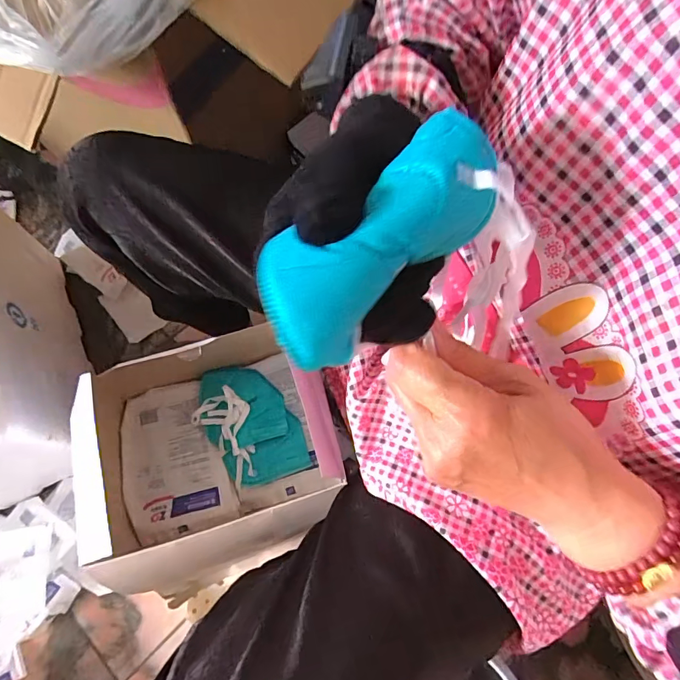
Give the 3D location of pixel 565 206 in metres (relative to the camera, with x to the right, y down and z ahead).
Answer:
(0.126, -0.075, 0.243)

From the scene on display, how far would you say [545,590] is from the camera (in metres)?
0.344

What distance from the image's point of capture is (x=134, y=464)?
55.2 cm

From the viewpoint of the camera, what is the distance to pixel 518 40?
0.250 m

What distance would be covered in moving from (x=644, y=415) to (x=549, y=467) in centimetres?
6.4

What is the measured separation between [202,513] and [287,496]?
106mm

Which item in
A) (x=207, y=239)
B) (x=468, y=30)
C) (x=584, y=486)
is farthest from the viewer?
(x=207, y=239)

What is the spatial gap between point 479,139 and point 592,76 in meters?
0.072

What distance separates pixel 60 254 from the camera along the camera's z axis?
871 millimetres

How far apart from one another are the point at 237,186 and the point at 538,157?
0.280m

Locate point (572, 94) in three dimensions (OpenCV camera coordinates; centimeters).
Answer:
(11.2, -11.9, 21.0)

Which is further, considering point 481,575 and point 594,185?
point 481,575

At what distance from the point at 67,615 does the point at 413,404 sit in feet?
2.535

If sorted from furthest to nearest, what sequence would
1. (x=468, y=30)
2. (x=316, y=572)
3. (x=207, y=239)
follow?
1. (x=207, y=239)
2. (x=316, y=572)
3. (x=468, y=30)

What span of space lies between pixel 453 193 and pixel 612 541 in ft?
0.606

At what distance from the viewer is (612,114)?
7.90 inches

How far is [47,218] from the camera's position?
896 mm

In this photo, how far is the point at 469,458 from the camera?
0.667 feet

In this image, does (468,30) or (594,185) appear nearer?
(594,185)

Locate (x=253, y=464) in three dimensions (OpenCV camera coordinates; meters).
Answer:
(-0.106, 0.152, 0.532)

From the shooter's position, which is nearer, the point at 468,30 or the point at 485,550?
the point at 468,30

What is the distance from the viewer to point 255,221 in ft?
1.393

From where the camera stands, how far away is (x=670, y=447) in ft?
0.733
